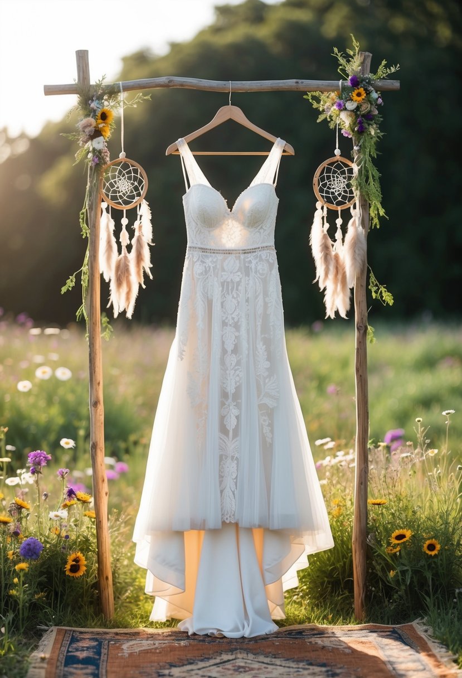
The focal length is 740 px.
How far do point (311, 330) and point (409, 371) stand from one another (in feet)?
17.1

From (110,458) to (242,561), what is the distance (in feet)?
7.08

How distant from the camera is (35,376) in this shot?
6570 millimetres

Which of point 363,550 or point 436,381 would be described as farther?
point 436,381

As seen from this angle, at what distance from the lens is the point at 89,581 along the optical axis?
3.67 meters

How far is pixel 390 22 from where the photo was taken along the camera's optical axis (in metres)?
16.1

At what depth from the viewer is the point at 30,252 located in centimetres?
1427

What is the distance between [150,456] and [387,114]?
12.5m

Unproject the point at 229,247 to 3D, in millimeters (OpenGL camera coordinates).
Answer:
(-5, 441, -3578)

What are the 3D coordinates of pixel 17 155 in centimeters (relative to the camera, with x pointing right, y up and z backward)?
(-423, 362, -1465)

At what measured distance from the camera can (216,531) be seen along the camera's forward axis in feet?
11.5

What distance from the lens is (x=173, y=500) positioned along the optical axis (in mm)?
3447

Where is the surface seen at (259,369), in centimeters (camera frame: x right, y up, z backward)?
(13, -15, -351)

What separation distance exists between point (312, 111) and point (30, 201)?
5698 millimetres

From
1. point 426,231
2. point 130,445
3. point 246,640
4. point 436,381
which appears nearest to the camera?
point 246,640

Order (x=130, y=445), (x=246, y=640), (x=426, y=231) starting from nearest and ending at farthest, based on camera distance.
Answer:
1. (x=246, y=640)
2. (x=130, y=445)
3. (x=426, y=231)

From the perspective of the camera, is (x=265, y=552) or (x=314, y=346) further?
(x=314, y=346)

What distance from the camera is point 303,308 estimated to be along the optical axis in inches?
561

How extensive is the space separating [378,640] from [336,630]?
233 millimetres

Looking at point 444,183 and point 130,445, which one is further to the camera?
point 444,183

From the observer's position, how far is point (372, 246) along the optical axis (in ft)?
48.0

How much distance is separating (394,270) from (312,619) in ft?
38.0

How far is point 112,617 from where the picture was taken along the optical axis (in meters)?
3.65
